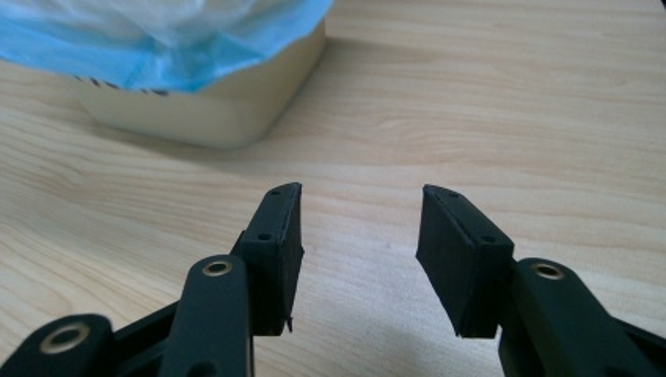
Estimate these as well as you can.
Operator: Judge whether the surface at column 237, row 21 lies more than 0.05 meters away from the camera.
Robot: Yes
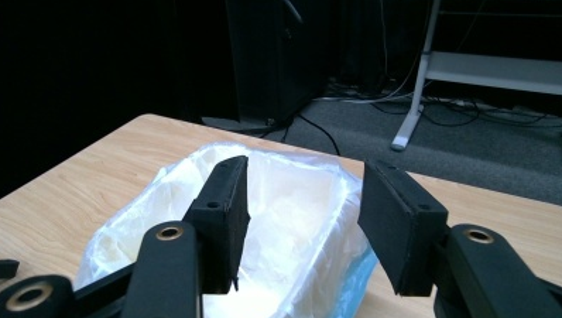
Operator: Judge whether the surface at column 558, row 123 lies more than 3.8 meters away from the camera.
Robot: No
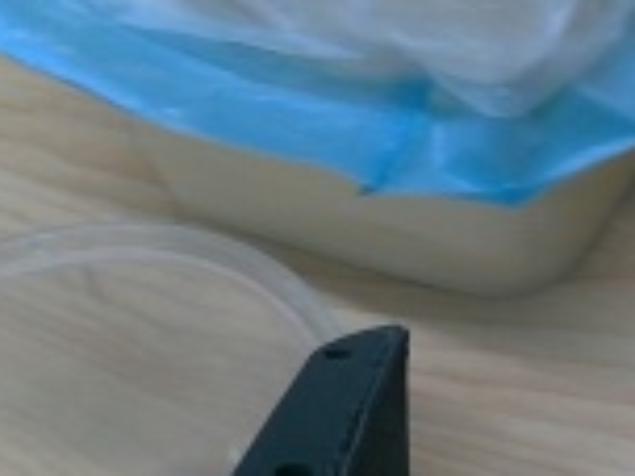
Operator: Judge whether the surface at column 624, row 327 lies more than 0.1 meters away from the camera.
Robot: Yes
